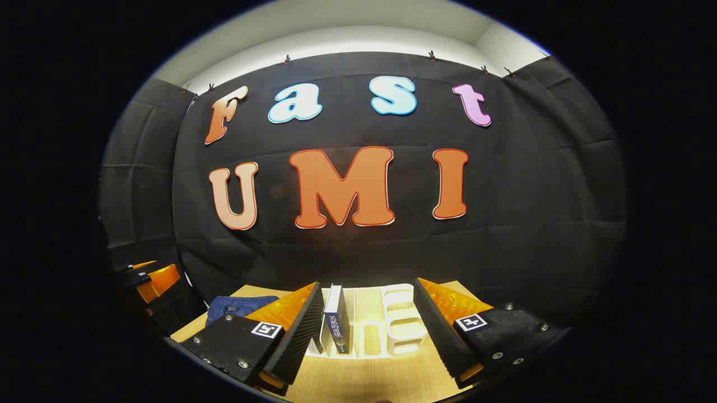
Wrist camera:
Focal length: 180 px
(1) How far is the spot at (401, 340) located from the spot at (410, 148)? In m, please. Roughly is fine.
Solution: Just about 0.68 meters.
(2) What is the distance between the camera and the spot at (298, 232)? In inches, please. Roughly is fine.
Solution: Its depth is about 26 inches.
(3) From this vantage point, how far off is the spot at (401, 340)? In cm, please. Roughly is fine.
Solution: 30 centimeters.
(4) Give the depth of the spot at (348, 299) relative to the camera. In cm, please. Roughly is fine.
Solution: 51 centimeters from the camera.
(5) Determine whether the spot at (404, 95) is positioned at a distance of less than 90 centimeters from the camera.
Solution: Yes
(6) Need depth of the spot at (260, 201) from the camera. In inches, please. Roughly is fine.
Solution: About 25 inches.
